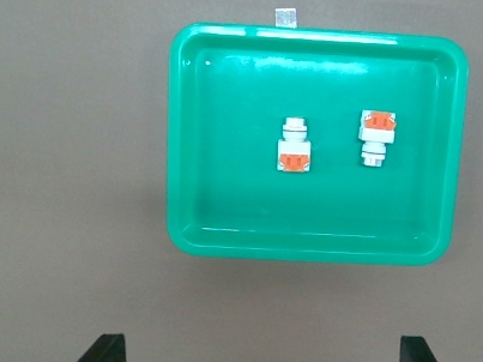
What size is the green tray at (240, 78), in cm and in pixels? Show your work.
Actual size ≈ 33.0 cm
Opposite edges: (169, 137), (460, 153)
Apparent size = √((460 − 169)² + (153 − 137)²) = 291 px
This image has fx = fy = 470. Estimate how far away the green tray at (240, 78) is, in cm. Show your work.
Depth = focal length × actual size / apparent size = 470 × 33.0 / 291 = 53.3 cm
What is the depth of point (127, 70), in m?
0.535
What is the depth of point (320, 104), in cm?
54.7
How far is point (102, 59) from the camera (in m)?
0.532
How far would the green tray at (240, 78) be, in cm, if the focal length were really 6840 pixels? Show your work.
Depth = focal length × actual size / apparent size = 6840 × 33.0 / 291 = 775.7 cm
